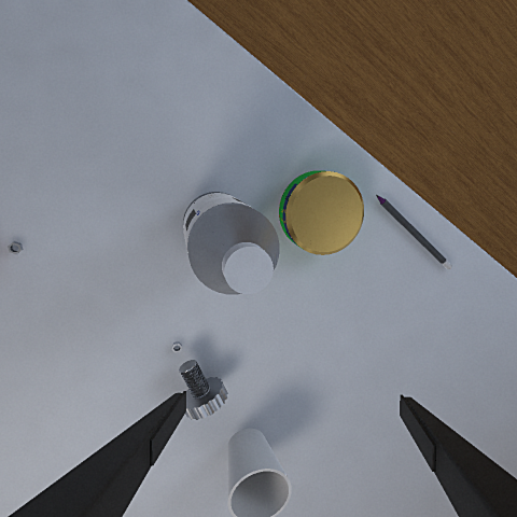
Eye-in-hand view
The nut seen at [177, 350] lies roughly 31.0 centimeters from the fingertips.
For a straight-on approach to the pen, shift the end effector 14.0 centimeters to the right and 6.1 centimeters up.
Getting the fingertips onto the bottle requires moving 4.5 centimeters to the left, 5.8 centimeters up and 12.6 centimeters forward.
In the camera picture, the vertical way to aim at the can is up.
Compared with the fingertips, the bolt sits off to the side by 9.4 centimeters to the left.
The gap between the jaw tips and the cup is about 37.4 centimeters.
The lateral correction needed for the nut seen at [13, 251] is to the left.
